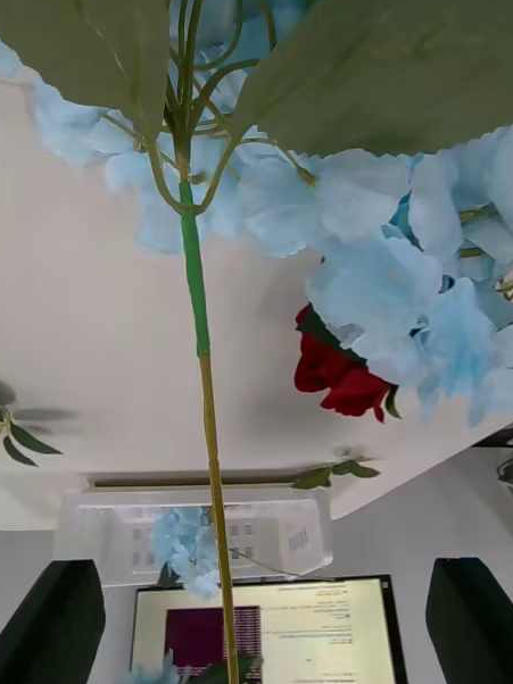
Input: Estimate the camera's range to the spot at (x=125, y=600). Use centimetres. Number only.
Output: 197.7
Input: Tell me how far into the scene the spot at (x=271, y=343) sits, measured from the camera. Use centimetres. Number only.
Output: 34.2
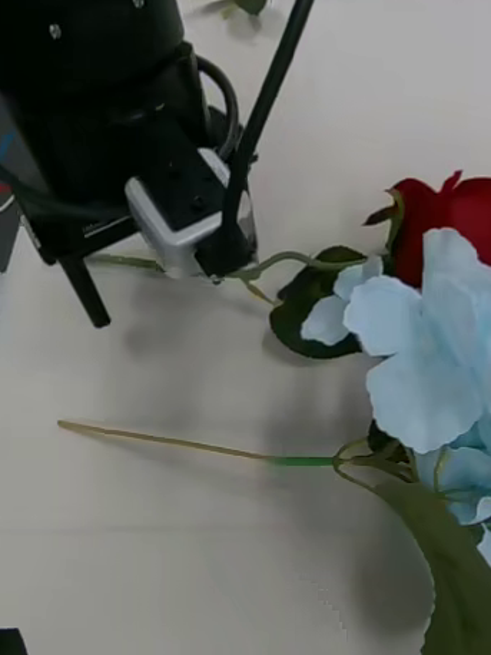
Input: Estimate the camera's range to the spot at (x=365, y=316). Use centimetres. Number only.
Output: 20.5
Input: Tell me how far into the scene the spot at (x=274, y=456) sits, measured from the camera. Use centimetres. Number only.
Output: 29.1
